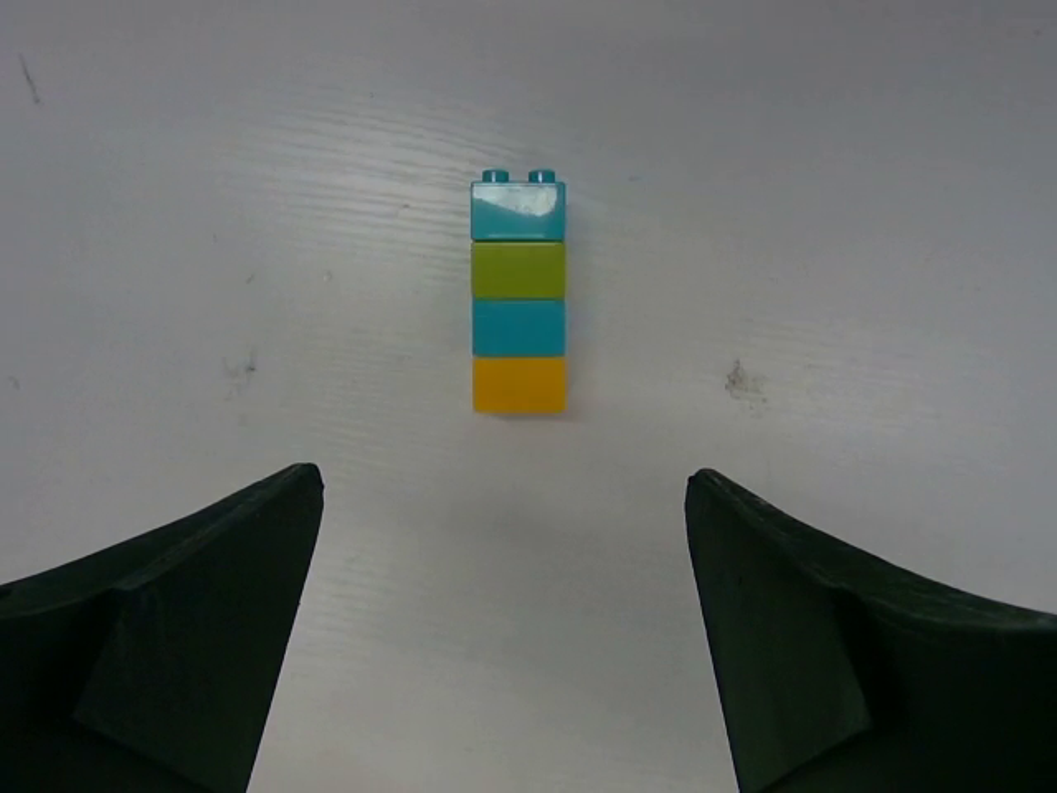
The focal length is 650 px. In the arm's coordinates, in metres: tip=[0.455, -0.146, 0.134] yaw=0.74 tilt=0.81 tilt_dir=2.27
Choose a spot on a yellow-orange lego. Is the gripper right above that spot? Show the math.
Yellow-orange lego: at (507, 384)
Going straight down, the gripper lands at: (497, 430)
Gap right in the image ≈ 0.004 m
Gap up in the image ≈ 0.019 m
Image right, in the arm's axes = (cos(yaw), sin(yaw)) = (cos(0.74), sin(0.74)) = (0.738, 0.674)
Image up, in the arm's axes = (-sin(yaw), cos(yaw)) = (-0.674, 0.738)
Move = gap right × image right + gap up × image up = 0.004 × (0.738, 0.674) + 0.019 × (-0.674, 0.738) = (-0.010, 0.017) m
Goal = tip + move = (0.455, -0.146) + (-0.010, 0.017) = (0.445, -0.129) m
Distance to move = √((-0.010)² + 0.017²) = 0.01972 m
Lined up (within 0.02 m)? 0.01972 < 0.02, so yes
